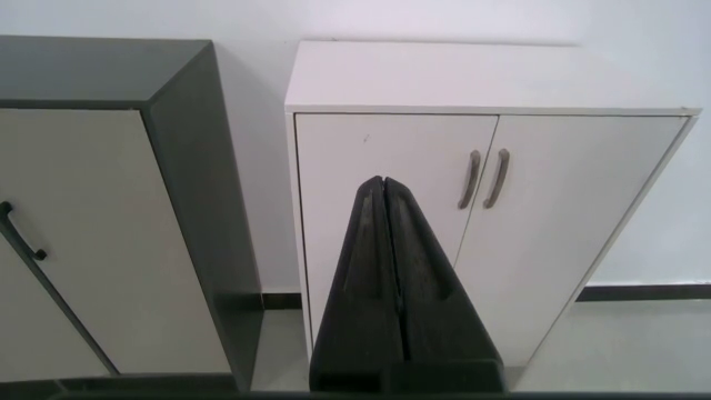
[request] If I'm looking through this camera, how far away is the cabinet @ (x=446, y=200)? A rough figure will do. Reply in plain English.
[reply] It's roughly 0.51m from the lens.
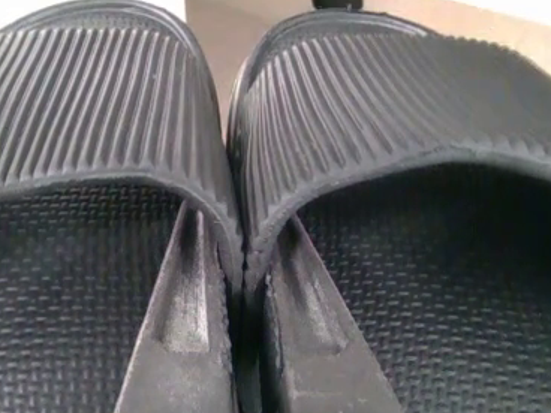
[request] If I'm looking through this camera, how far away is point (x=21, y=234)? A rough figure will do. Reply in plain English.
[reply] It's roughly 0.14m from the lens.
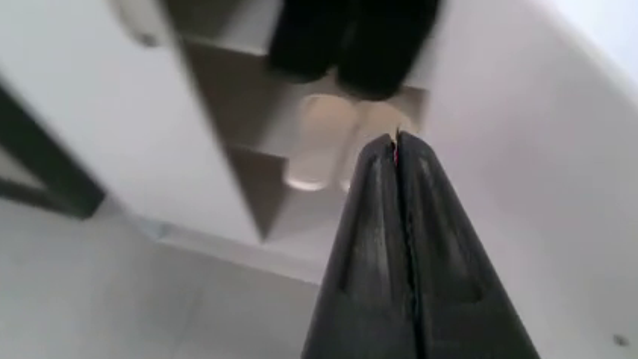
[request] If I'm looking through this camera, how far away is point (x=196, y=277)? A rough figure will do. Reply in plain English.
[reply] It's roughly 1.02m from the lens.
